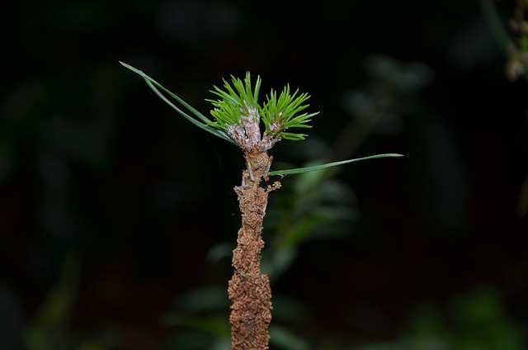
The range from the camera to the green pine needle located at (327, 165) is 482 mm.
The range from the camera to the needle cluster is 496 mm.
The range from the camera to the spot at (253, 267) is 490 mm.
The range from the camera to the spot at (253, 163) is 494 mm.
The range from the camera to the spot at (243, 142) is 491 mm.
